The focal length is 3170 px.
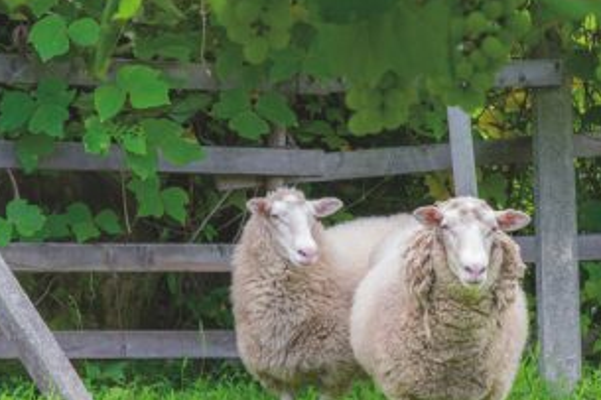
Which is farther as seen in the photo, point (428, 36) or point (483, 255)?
point (483, 255)

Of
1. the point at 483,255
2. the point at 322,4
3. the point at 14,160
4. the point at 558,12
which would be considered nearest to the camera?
the point at 322,4

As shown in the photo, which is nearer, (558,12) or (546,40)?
(558,12)

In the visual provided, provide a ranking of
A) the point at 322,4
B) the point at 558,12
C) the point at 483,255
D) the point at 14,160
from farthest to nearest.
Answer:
the point at 14,160
the point at 483,255
the point at 558,12
the point at 322,4

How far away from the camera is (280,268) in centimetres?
975

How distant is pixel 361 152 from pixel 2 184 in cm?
133

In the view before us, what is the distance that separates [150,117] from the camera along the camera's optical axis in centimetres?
1121

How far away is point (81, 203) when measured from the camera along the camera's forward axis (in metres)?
11.4

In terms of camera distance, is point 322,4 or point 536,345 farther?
point 536,345

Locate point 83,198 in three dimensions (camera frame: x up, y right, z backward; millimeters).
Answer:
(7, -806, -11759)

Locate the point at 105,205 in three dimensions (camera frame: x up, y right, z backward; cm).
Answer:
(-2, -73, -1182)

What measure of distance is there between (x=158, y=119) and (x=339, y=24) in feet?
30.8

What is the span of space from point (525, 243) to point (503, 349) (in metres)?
2.77

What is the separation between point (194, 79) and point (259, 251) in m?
1.52

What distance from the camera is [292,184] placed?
1166 centimetres

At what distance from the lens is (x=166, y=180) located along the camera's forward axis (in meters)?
11.8

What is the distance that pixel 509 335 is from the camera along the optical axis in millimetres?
9104

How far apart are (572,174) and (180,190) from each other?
60.0 inches

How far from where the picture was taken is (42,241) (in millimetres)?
11388

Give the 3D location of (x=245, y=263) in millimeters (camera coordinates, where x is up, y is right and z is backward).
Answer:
(-198, -173, -9948)

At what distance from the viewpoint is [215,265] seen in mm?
11281

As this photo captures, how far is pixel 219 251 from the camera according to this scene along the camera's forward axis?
11312 mm

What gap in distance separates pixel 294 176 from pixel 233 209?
0.56m
